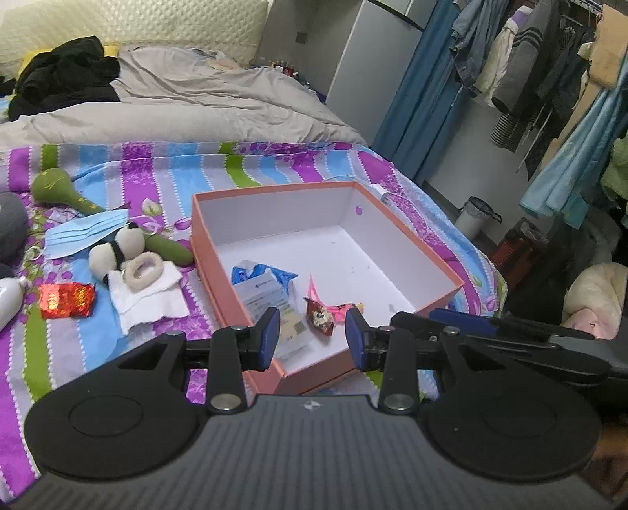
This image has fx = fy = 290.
distant one of the surface at (553, 234), the small dark red snack wrapper at pixel (320, 315):
the surface at (553, 234)
the bed at pixel (243, 161) camera distance:
724 mm
camera-to-blue face mask at pixel (84, 233) distance:
403 mm
larger camera distance the red foil packet at pixel (66, 299) or the surface at (428, 134):
the surface at (428, 134)
farther from camera (the surface at (358, 230) vs the cream hair scrunchie at pixel (143, 270)):
the surface at (358, 230)
camera depth of the small panda toy at pixel (117, 251):
381 mm
the grey duvet at pixel (188, 94) camera depth:
870 mm
spatial distance the surface at (103, 179) to the folded white cloth at pixel (150, 302):
369 mm
